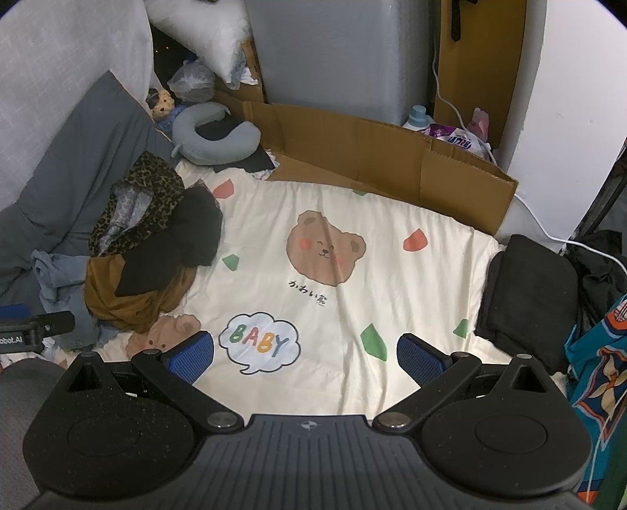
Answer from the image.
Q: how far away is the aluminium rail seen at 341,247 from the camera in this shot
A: Aluminium rail not found.
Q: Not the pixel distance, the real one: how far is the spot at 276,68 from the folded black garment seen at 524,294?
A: 91.1 cm.
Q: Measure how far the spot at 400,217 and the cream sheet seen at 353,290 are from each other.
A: 24.5 cm.
